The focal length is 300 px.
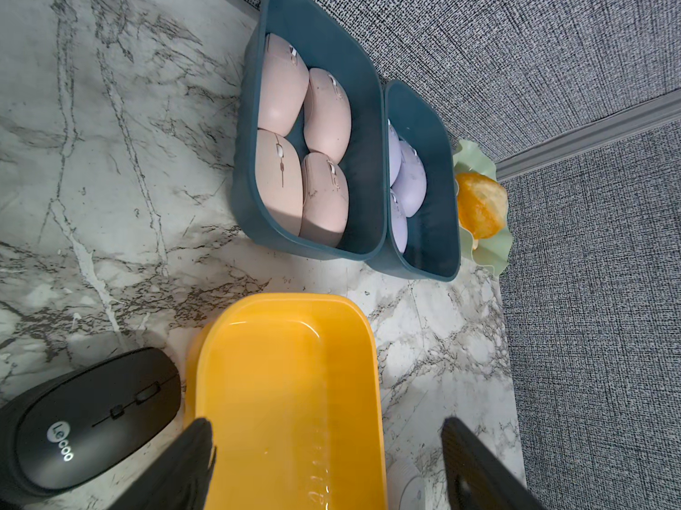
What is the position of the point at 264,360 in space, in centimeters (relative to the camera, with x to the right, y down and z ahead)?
(-6.8, 8.9, 26.7)

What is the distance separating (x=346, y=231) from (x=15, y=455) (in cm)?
29.1

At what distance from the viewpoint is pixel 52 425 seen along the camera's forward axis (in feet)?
0.49

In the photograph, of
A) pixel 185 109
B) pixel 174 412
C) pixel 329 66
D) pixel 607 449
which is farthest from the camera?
pixel 607 449

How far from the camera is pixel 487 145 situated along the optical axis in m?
0.69

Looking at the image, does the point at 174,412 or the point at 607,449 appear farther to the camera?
the point at 607,449

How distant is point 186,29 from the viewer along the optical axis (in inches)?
10.71

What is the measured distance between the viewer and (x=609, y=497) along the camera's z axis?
57.9 centimetres

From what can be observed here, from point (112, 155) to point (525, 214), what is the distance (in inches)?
30.73

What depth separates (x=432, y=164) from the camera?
466 mm

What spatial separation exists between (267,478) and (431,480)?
263mm

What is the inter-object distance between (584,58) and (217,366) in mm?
644

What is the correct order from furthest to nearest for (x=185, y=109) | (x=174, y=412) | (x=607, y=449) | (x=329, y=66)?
(x=607, y=449) → (x=329, y=66) → (x=185, y=109) → (x=174, y=412)

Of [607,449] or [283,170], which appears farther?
[607,449]

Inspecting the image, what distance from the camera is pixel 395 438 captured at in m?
0.38

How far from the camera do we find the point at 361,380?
28.1cm

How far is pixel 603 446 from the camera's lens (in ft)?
1.94

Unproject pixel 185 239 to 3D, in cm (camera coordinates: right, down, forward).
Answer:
(-12.6, -1.1, 24.0)

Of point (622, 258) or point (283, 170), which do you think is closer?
point (283, 170)

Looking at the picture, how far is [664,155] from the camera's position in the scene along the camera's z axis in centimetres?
58.9

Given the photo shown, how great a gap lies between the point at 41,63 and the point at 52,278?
13.7cm

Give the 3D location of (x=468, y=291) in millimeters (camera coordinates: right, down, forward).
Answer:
(232, 63, 574)

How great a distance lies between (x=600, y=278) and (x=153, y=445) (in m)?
0.77
